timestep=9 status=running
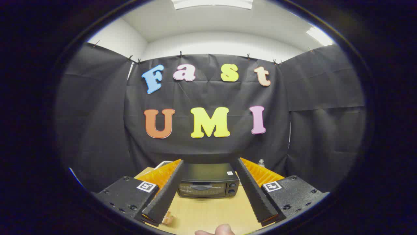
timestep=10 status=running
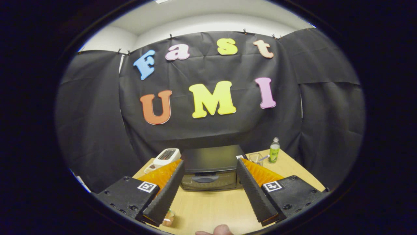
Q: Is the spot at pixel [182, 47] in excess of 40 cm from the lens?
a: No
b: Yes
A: b
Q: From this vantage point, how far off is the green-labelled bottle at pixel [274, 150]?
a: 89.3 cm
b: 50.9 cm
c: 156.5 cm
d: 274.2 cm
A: b
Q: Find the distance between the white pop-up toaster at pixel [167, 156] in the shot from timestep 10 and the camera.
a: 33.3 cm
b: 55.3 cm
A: b
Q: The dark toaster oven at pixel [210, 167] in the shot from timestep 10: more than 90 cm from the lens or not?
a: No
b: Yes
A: a
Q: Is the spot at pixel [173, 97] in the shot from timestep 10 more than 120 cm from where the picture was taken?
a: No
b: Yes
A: a
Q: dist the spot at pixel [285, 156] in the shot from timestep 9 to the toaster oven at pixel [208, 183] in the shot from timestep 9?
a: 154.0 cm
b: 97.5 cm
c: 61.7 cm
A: b
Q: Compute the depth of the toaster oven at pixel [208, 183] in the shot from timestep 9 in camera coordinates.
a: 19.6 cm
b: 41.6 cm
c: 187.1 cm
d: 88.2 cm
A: b
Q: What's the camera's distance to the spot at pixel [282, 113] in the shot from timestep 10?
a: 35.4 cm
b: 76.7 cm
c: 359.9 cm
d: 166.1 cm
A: b
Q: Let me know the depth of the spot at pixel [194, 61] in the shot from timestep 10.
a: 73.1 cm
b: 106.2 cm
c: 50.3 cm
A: a
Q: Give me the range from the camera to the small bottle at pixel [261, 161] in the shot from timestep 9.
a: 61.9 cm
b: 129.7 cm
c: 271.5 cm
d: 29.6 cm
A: a
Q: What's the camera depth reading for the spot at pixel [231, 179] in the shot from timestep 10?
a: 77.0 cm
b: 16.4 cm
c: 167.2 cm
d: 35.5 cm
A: d
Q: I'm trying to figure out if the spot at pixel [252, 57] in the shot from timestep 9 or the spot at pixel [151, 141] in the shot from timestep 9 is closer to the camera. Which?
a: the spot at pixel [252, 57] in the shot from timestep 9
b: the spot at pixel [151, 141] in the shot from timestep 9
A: b
